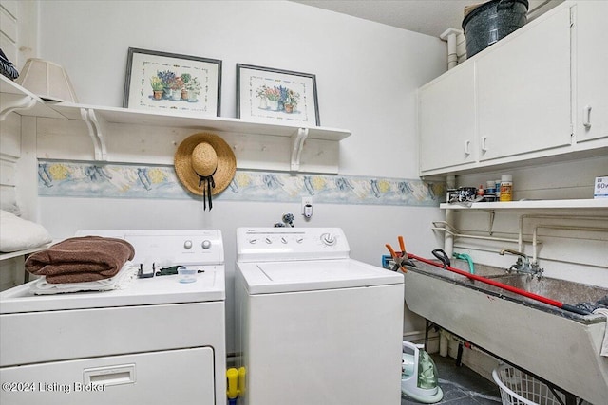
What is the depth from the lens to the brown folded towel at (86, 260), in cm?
104.3
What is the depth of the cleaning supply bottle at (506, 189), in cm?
188.2
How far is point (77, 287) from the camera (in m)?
1.037
